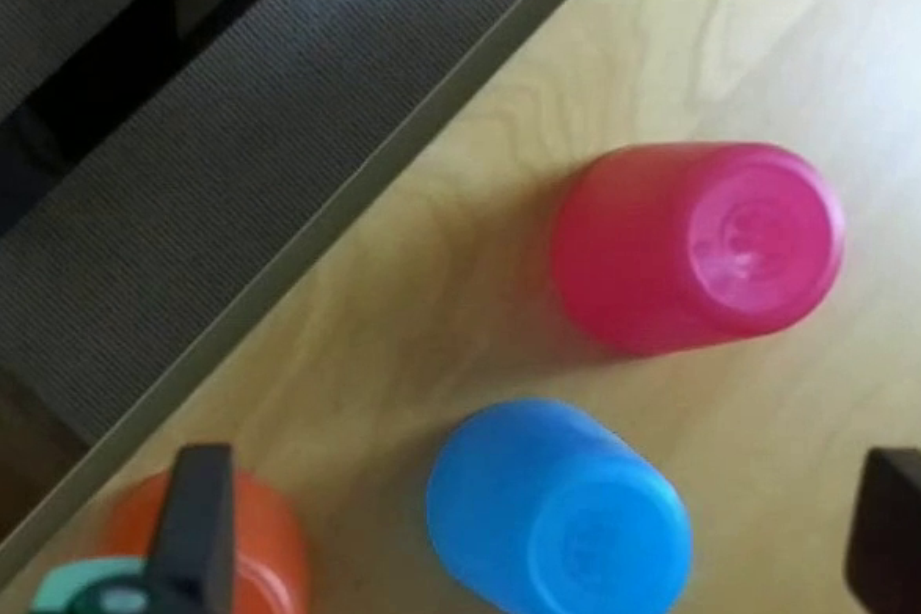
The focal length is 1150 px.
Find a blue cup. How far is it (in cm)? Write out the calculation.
Pixel: (554, 512)
Edges: (502, 609), (617, 436)
Size in the image = √((617 − 502)² + (609 − 436)²) = 208 px
True size ≈ 6.3 cm
Distance = focal length × true size / size in the image = 1150 × 6.3 / 208 = 34.8 cm
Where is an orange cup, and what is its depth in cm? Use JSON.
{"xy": [269, 595], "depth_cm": 33.7}
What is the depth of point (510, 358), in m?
0.416
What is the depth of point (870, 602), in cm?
15.4
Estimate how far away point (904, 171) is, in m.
0.427
